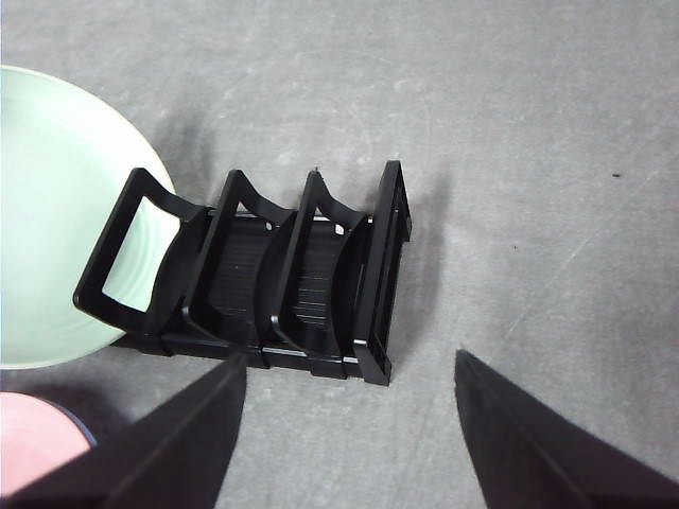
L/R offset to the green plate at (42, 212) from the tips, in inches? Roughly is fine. 9 inches left
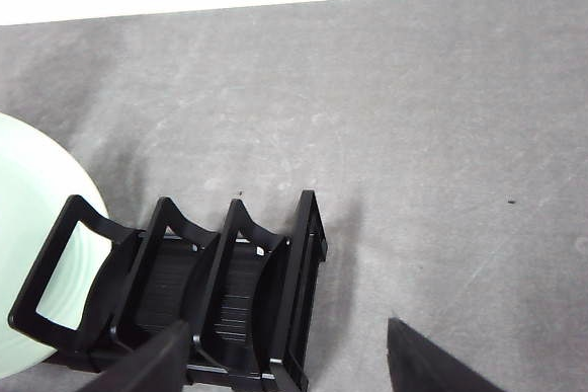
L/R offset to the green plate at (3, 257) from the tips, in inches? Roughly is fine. 9 inches left
